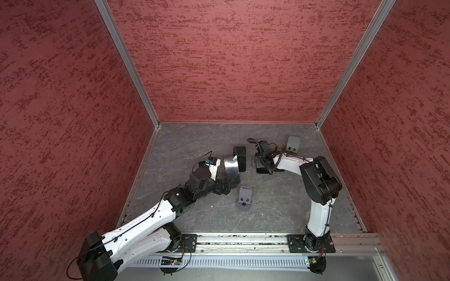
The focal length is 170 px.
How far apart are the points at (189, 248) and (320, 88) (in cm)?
112.2
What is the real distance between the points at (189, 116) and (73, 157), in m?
0.711
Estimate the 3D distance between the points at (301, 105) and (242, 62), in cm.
51.4
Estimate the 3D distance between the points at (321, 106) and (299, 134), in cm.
24.2
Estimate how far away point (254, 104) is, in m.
1.133
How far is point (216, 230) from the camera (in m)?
0.796
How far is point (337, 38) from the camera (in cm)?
82.7
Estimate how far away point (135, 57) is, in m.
0.901
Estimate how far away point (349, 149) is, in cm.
96.4
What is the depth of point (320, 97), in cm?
109.7
